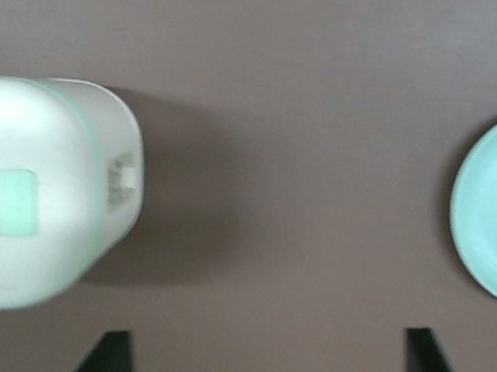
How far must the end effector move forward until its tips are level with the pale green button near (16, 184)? Approximately 0.21 m.
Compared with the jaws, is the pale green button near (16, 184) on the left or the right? Going by the photo, left.
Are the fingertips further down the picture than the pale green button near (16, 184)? Yes.
